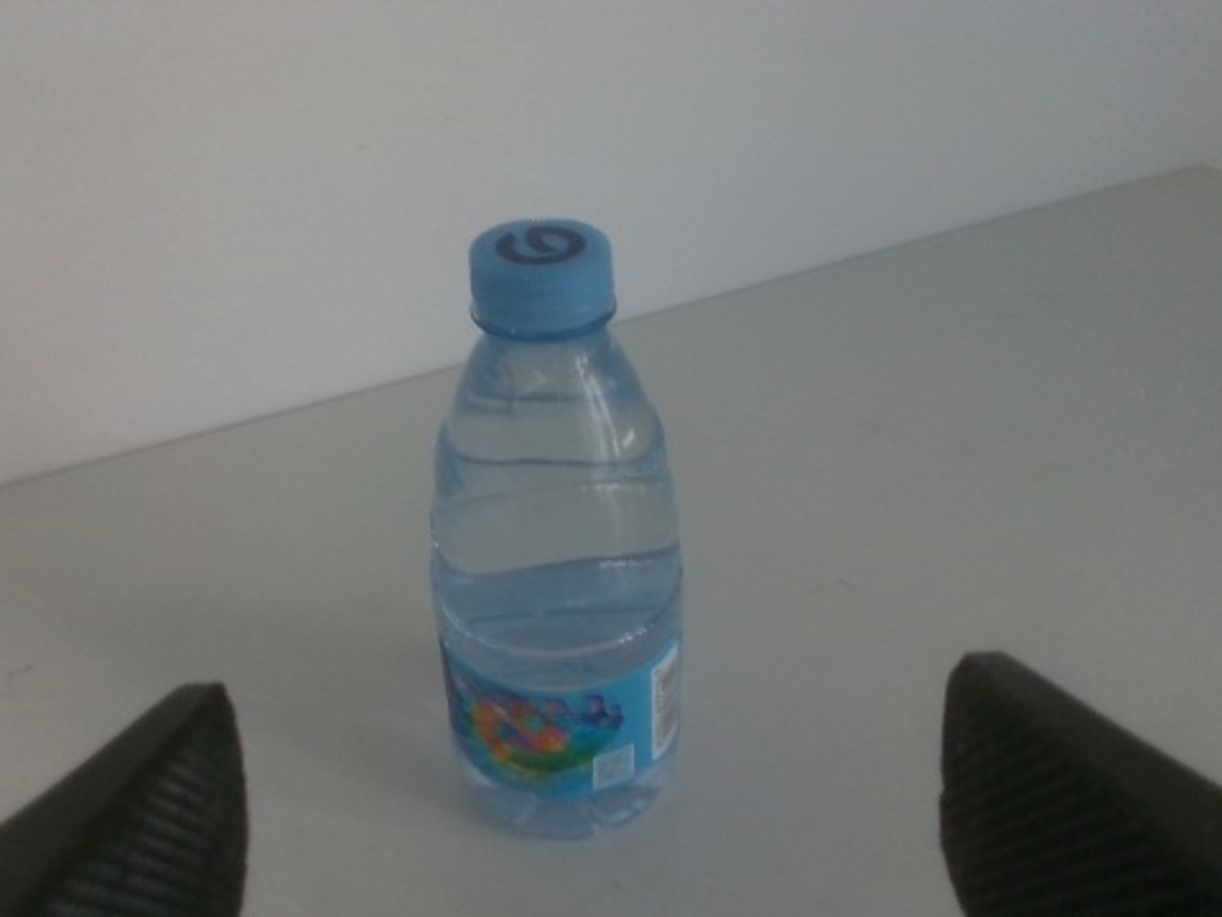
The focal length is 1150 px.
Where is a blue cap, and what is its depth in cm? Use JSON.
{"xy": [543, 258], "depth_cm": 24.0}
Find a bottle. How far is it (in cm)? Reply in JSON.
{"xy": [589, 734], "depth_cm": 28.7}
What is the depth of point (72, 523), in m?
0.436
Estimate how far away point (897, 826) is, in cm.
31.3
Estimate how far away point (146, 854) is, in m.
0.095
